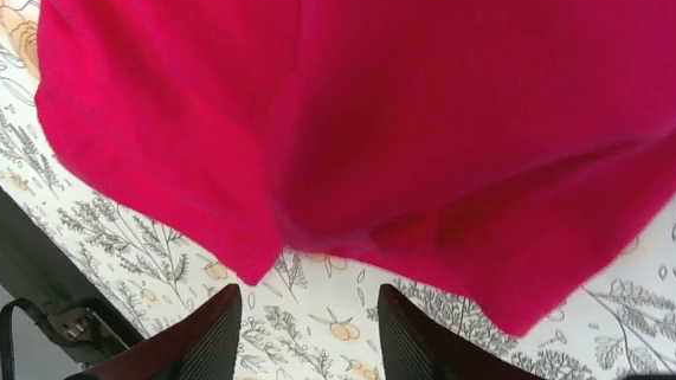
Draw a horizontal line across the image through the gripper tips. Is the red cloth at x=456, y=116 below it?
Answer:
no
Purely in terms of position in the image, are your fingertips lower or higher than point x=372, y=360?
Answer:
higher
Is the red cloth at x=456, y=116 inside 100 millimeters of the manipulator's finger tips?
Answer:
yes
